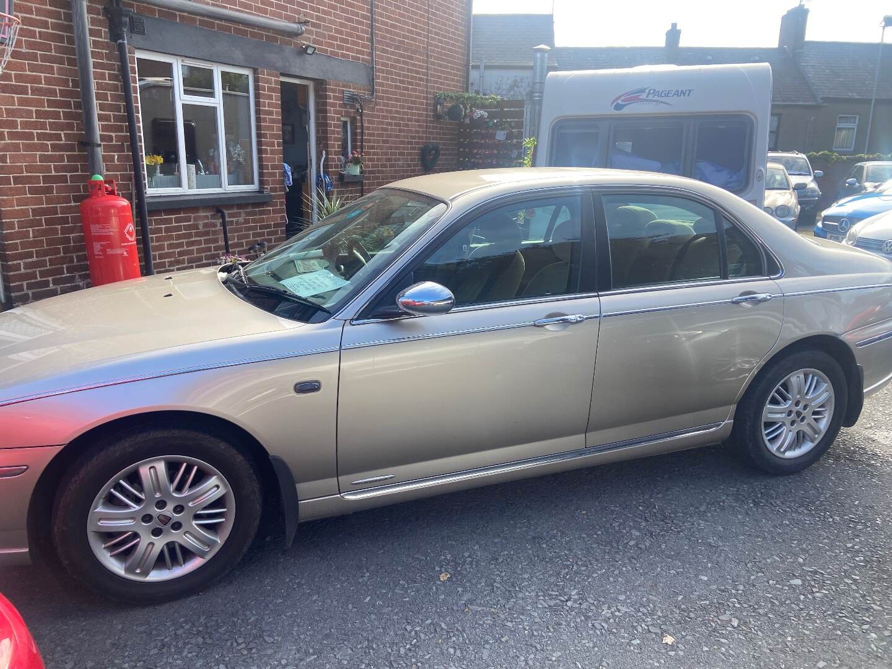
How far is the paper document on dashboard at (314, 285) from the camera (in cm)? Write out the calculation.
Edge pixels: (280, 283), (347, 280)
Real size ≈ 31.0 cm
Size in the image = sqrt((347 - 280)^2 + (283 - 280)^2) = 67 px
Focal length ≈ 700 px
Depth = focal length * real size / size in the image = 700 * 31.0 / 67 = 323.9 cm
